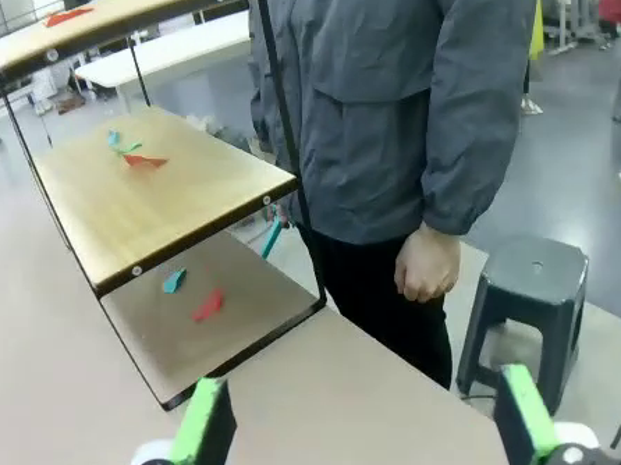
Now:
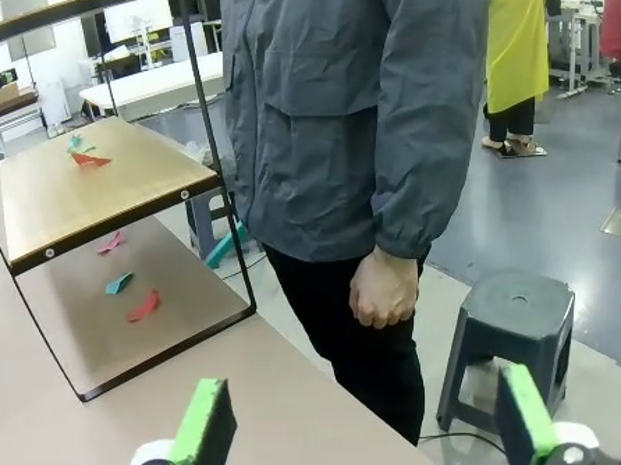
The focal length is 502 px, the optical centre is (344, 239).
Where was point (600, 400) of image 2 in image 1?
[611, 357]
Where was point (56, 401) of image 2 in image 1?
[137, 412]
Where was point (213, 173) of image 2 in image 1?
[288, 174]
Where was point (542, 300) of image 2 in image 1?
[558, 265]
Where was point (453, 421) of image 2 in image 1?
[472, 384]
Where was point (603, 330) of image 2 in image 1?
[608, 289]
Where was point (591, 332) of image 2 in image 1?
[596, 291]
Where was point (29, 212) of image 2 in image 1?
[95, 223]
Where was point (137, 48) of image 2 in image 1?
hidden
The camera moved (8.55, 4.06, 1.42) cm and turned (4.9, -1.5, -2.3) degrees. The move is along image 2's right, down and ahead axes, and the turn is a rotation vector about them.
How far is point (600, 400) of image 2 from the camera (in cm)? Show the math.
In image 1: (611, 357)
Lens distortion: too large to triangulate
Depth by eye ≈ 129.4 cm
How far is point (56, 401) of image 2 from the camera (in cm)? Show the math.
In image 1: (137, 412)
Lens distortion: too large to triangulate
Depth by eye ≈ 42.6 cm
